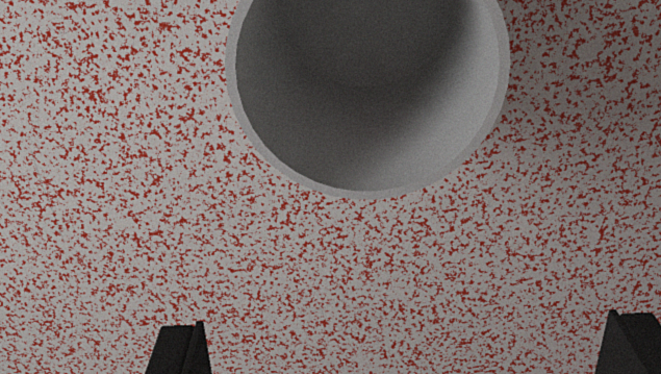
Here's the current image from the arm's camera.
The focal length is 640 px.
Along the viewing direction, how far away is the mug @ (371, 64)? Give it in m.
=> Its depth is about 0.277 m.
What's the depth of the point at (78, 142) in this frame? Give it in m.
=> Roughly 0.305 m from the viewpoint.
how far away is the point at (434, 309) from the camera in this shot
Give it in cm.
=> Looks like 34.3 cm.
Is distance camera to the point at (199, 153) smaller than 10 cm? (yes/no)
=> No.
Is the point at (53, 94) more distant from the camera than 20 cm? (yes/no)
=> Yes.
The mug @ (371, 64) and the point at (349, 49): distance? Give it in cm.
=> Somewhere around 1.1 cm.
